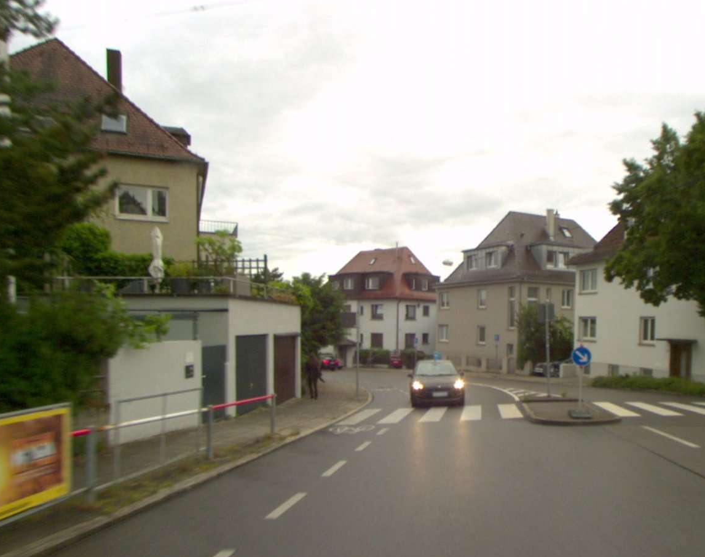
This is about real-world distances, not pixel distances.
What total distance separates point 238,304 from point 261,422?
9.76 ft

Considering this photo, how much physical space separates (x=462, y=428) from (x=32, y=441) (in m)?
8.65

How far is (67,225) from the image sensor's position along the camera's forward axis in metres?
7.57

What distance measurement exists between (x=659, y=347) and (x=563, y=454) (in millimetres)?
23603

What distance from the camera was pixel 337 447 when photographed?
10330 millimetres

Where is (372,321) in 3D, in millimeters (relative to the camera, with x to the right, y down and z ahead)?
(2469, 4756, 59998)

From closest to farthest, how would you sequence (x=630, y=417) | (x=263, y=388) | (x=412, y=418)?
(x=630, y=417) < (x=412, y=418) < (x=263, y=388)

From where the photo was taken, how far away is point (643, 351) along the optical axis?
94.7 feet

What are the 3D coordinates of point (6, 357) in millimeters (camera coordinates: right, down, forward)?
(-4124, 1005, 7283)

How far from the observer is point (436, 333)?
6235 cm

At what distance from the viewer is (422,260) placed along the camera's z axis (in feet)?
206

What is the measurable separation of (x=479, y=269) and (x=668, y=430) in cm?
3752

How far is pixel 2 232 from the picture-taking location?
7.49 meters

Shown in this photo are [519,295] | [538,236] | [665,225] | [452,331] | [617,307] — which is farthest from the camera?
[452,331]

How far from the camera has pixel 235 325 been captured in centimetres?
1406

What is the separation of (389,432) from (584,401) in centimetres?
772

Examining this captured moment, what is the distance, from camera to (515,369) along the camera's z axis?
4139 centimetres

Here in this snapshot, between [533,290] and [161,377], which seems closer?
[161,377]

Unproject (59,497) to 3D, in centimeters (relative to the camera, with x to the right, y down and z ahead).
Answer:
(-272, 209, 543)

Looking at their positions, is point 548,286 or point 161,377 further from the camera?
point 548,286

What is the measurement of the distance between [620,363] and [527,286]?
12040 millimetres

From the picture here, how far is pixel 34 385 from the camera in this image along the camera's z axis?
7.32 meters

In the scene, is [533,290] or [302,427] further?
[533,290]
